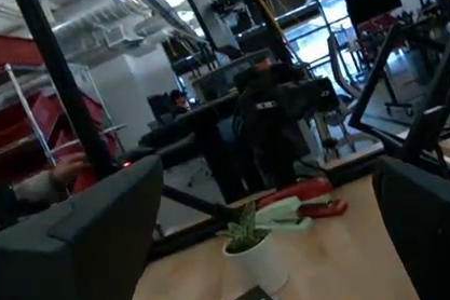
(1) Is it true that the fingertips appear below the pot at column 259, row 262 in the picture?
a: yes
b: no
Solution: b
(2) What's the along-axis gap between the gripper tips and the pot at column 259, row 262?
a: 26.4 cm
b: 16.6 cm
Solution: a
